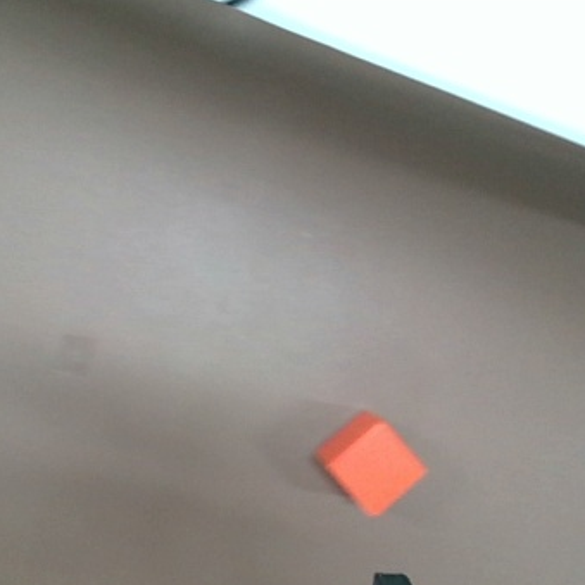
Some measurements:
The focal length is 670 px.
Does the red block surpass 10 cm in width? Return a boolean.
false
